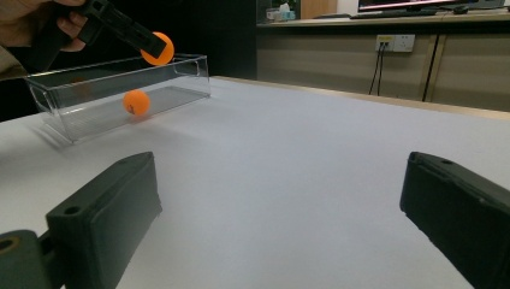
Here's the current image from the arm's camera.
<question>How about the orange table tennis ball at pixel [137, 100], does it exceed 19 mm across? Answer in JSON.</question>
<answer>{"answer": true}</answer>
<question>depth of the box at pixel [78, 93]
In mm, please. Answer in JSON.</question>
<answer>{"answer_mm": 339}</answer>
